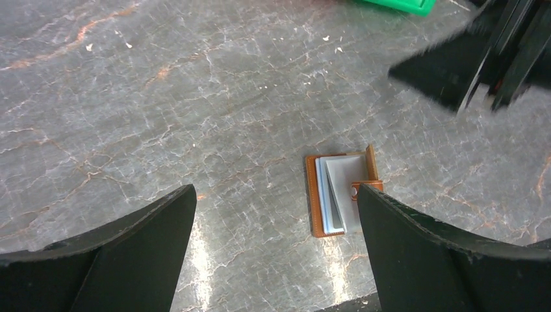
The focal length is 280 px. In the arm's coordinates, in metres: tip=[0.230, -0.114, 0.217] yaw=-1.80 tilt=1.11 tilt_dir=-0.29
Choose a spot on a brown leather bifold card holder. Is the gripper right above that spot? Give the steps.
Brown leather bifold card holder: at (331, 169)
Where the gripper would land: (256, 209)
Offset right in the image ~ 0.091 m
Offset up in the image ~ 0.048 m
Image right, in the arm's axes = (cos(yaw), sin(yaw)) = (cos(-1.80), sin(-1.80)) = (-0.227, -0.974)
Image up, in the arm's axes = (-sin(yaw), cos(yaw)) = (0.974, -0.227)
Move = offset right * image right + offset up * image up = 0.091 * (-0.227, -0.974) + 0.048 * (0.974, -0.227) = (0.026, -0.100) m
Goal = tip + move = (0.230, -0.114) + (0.026, -0.100) = (0.256, -0.214) m
Distance to move = sqrt(0.026**2 + (-0.100)**2) = 0.103 m
Lined up (within 0.02 m)? 0.103 >= 0.02, so no
